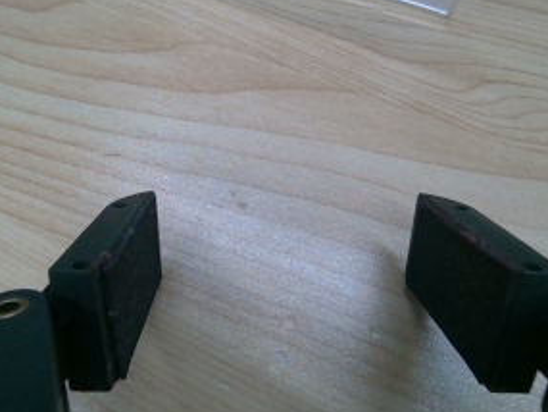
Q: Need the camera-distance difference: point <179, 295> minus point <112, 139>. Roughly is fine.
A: -23 mm.
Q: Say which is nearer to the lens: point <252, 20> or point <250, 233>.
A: Point <250, 233>.
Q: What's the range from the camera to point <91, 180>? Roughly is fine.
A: 125 mm.
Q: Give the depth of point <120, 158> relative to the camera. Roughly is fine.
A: 129 mm.
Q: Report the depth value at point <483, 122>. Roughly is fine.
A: 143 mm.
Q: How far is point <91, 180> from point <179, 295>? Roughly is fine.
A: 47 mm.
